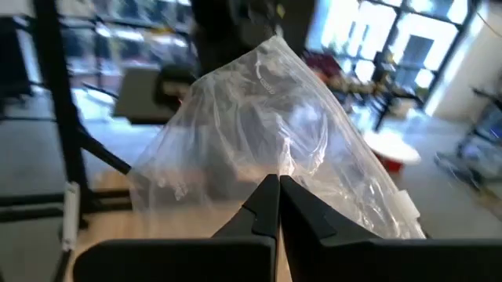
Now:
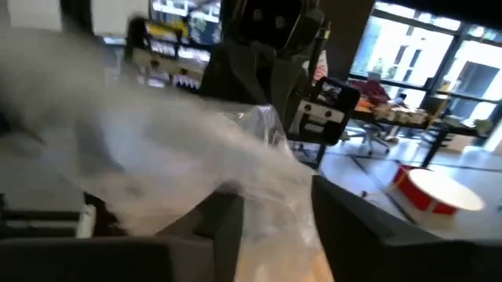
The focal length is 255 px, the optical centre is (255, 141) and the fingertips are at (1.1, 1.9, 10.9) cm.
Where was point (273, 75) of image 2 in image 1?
[242, 37]
